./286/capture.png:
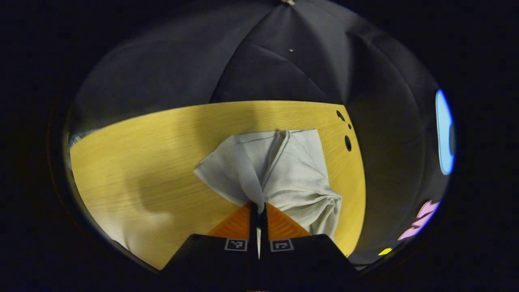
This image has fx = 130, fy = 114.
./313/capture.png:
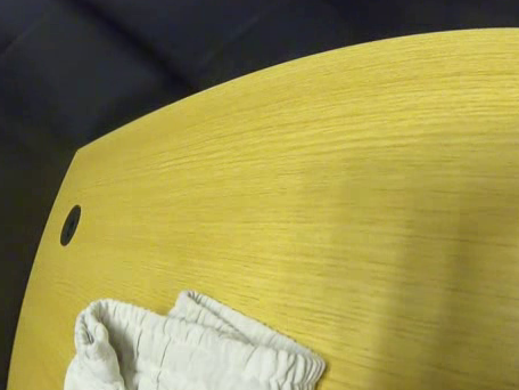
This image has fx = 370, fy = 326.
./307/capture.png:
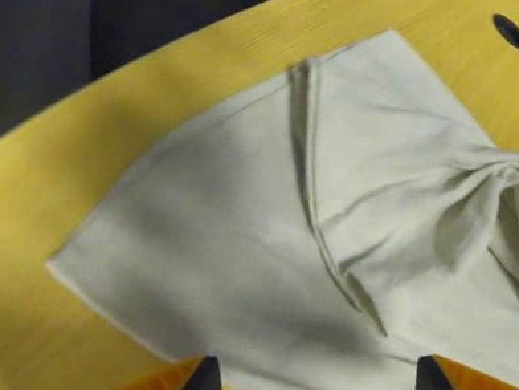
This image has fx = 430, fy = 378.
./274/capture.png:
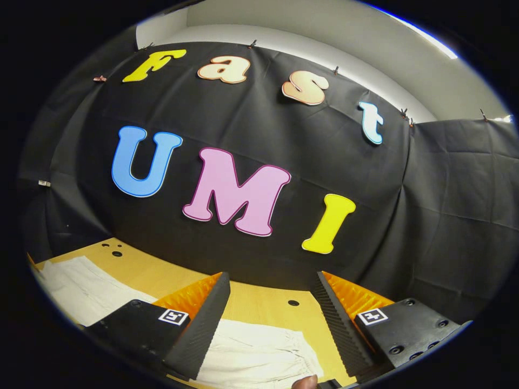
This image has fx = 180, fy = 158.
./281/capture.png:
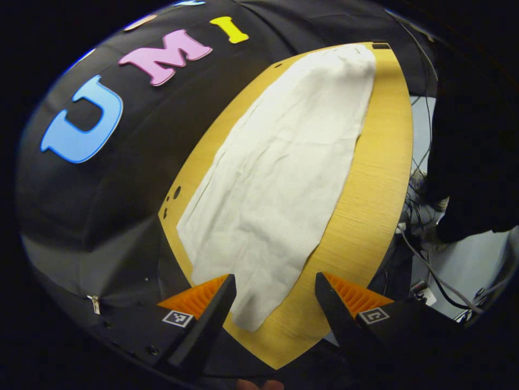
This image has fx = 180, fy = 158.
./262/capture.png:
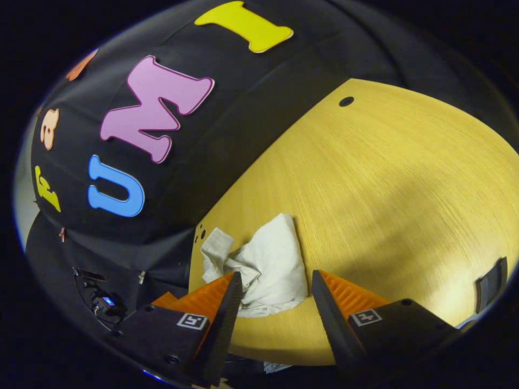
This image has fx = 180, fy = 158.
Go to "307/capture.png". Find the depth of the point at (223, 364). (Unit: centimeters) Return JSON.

{"value_cm": 16.5}

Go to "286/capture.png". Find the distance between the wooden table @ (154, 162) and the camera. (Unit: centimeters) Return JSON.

{"value_cm": 9.7}

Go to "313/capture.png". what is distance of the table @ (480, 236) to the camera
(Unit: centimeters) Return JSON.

{"value_cm": 10.7}

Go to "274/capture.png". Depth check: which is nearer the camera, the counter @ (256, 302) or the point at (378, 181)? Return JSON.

{"value": "counter @ (256, 302)"}

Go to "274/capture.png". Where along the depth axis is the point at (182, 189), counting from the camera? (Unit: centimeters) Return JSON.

{"value_cm": 61.7}

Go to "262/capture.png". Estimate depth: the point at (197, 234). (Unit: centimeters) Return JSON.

{"value_cm": 88.6}

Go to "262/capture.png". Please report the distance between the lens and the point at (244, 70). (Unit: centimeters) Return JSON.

{"value_cm": 37.4}

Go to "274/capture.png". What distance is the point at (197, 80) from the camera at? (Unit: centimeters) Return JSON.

{"value_cm": 59.9}

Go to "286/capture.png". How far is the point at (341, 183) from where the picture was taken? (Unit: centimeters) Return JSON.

{"value_cm": 27.1}

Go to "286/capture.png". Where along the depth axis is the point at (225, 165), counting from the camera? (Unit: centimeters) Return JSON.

{"value_cm": 13.6}

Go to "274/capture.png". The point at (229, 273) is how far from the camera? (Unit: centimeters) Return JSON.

{"value_cm": 68.9}

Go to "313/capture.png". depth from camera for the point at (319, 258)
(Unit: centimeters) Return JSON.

{"value_cm": 14.5}

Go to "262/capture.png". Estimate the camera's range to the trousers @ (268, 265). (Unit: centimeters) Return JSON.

{"value_cm": 26.2}

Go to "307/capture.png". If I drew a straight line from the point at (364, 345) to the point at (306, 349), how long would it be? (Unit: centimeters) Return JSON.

{"value_cm": 2.9}

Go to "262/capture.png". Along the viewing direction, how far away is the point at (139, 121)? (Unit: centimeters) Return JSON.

{"value_cm": 39.8}

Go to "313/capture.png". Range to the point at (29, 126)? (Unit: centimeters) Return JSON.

{"value_cm": 46.0}

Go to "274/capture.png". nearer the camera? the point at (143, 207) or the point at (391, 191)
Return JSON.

{"value": "point at (143, 207)"}

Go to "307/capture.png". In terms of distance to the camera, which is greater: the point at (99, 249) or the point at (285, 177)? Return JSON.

{"value": "point at (285, 177)"}

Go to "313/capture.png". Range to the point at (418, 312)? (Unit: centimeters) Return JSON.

{"value_cm": 10.8}

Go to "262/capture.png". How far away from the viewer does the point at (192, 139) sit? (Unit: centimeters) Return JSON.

{"value_cm": 50.8}

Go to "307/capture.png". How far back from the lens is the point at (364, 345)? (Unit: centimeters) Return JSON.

{"value_cm": 18.2}

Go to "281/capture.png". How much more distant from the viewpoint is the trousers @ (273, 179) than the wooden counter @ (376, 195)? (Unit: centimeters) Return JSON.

{"value_cm": 10.7}

